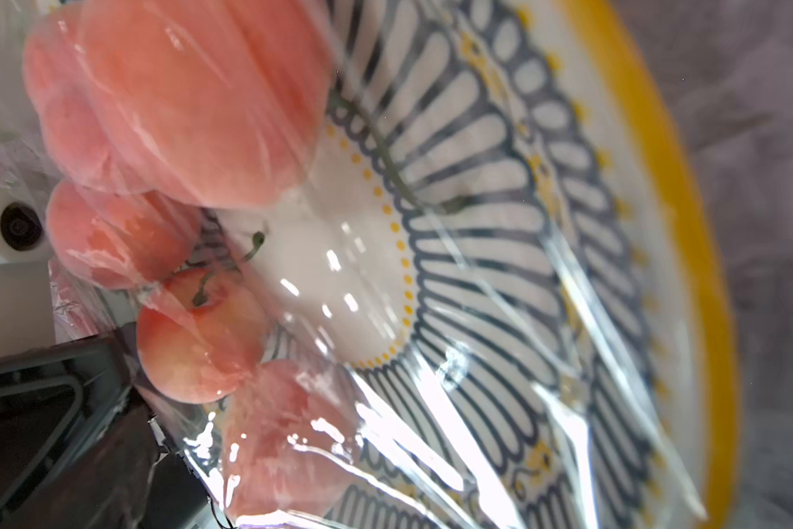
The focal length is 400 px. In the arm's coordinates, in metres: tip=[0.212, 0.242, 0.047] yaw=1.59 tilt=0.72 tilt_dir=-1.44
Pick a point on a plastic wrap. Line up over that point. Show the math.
Plastic wrap: at (244, 64)
Spot straight below the gripper: (402, 364)
Offset right in the picture ~ -0.025 m
Offset up in the picture ~ 0.076 m
Picture right, in the arm's axes = (cos(yaw), sin(yaw)) = (cos(1.59), sin(1.59)) = (-0.019, 1.000)
Picture up, in the arm's axes = (-sin(yaw), cos(yaw)) = (-1.000, -0.019)
Move = offset right * picture right + offset up * picture up = -0.025 * (-0.019, 1.000) + 0.076 * (-1.000, -0.019) = (-0.076, -0.026) m
Target = tip + move = (0.212, 0.242) + (-0.076, -0.026) = (0.136, 0.216) m
Length of the move = sqrt((-0.076)**2 + (-0.026)**2) = 0.080 m
Lined up before the move (within 0.02 m)? 0.080 >= 0.02, so no
